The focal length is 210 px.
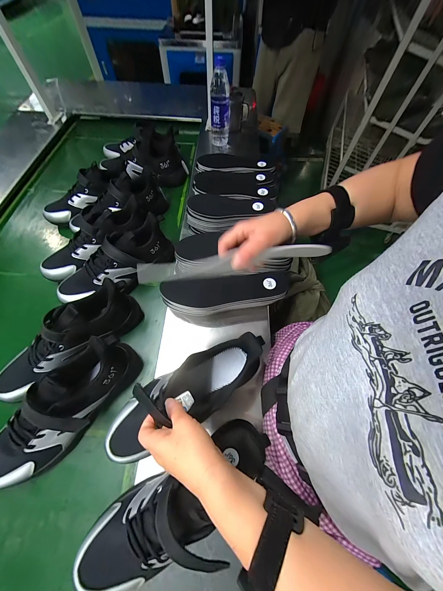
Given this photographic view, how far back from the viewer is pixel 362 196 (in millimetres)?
312

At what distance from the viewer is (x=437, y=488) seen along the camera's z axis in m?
0.12

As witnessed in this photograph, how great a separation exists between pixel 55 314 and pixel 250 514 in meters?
0.42

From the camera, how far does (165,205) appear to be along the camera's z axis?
0.65m

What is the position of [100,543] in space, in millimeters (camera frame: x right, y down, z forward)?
(-161, 329, 285)

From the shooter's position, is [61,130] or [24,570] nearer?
[24,570]

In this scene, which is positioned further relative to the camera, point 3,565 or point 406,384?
point 3,565

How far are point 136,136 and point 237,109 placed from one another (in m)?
0.38

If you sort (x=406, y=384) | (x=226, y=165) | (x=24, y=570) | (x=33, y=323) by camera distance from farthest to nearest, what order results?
(x=226, y=165) → (x=33, y=323) → (x=24, y=570) → (x=406, y=384)

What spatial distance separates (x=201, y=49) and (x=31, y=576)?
1901 mm

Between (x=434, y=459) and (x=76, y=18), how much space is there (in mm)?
2637

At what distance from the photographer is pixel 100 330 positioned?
1.384ft

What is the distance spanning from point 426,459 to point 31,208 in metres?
0.97

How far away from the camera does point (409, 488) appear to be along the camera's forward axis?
12.9 cm

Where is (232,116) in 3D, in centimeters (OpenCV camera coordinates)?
(3.8, -64.1, 76.8)

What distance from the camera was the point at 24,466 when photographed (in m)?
0.34

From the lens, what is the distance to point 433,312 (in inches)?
5.87

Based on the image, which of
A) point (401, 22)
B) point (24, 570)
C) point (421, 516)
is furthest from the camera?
point (401, 22)

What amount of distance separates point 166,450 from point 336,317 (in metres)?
0.23

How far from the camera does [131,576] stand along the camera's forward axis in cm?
27.2

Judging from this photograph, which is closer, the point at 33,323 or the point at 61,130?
the point at 33,323

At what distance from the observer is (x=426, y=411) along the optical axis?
13.6cm

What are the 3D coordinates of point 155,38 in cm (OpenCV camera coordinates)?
(-36.3, -140.7, 117.1)
